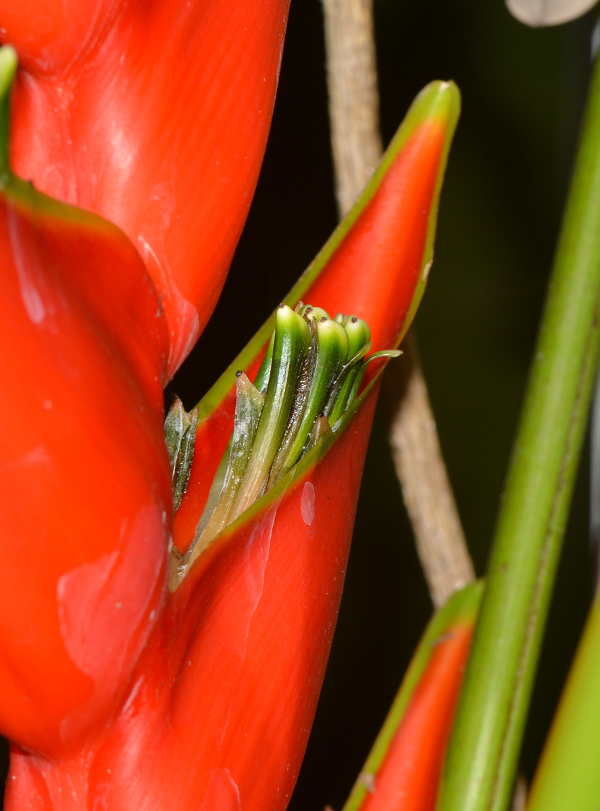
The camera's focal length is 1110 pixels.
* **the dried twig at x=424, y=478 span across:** 0.3 inches
